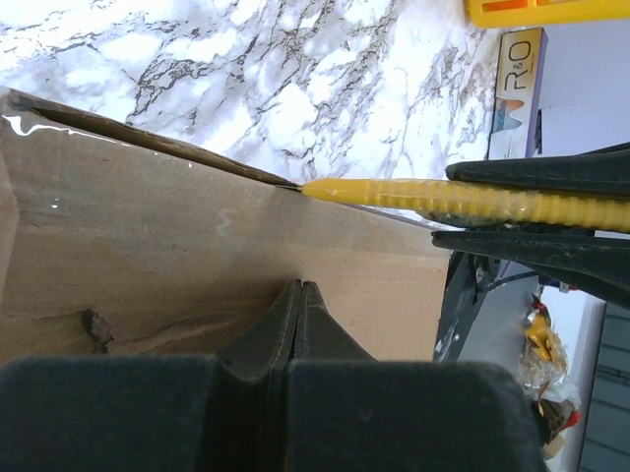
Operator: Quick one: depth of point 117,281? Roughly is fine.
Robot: Roughly 0.10 m.
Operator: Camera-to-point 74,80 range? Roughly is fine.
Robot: 0.14 m or so.
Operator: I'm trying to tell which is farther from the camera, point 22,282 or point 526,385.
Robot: Point 526,385, it's more distant.
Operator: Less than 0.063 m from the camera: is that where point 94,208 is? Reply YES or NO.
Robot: NO.
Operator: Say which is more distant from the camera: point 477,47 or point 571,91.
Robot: I think point 571,91.
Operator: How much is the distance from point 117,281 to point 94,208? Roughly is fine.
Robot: The distance is about 0.02 m.
